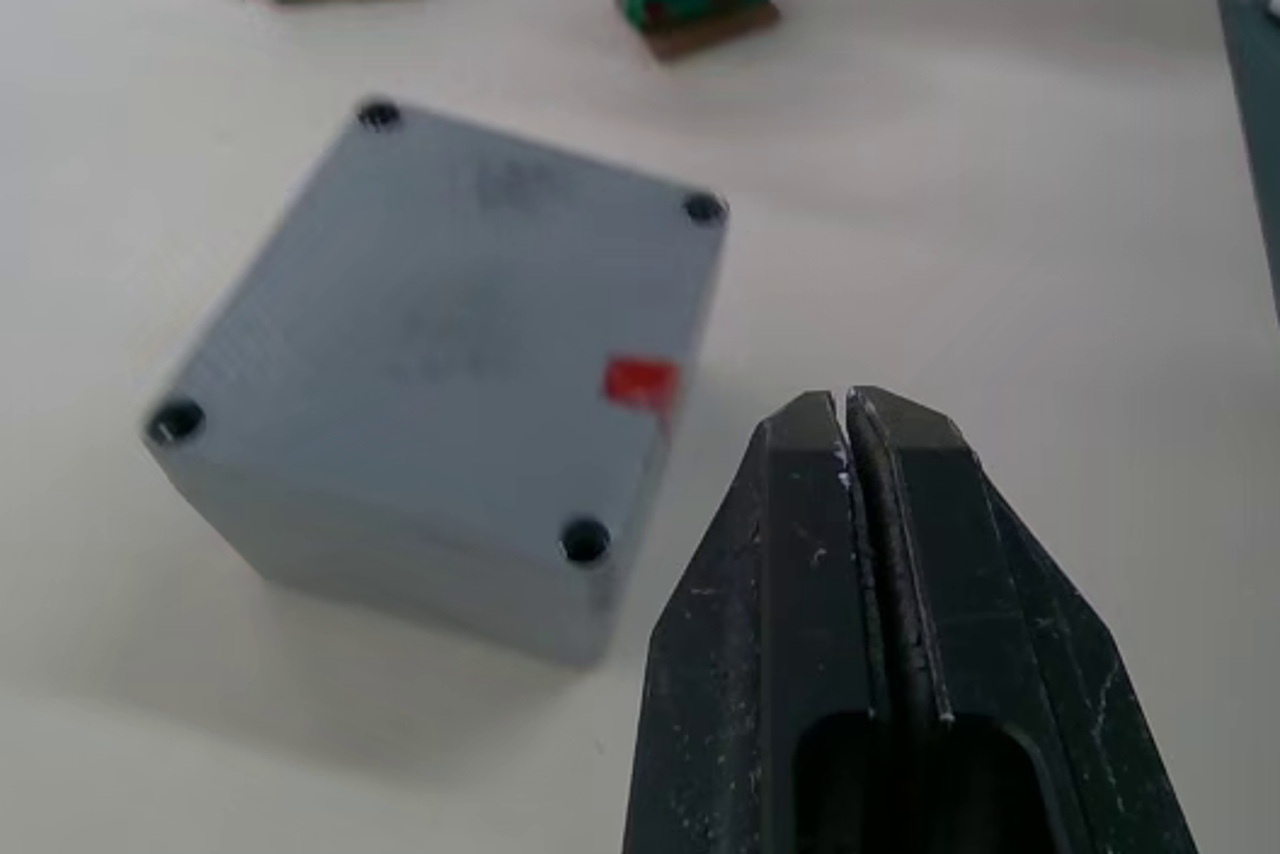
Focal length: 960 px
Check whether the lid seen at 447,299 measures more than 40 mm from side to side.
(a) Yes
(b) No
(a)
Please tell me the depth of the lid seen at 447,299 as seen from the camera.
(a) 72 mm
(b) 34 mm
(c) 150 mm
(c)
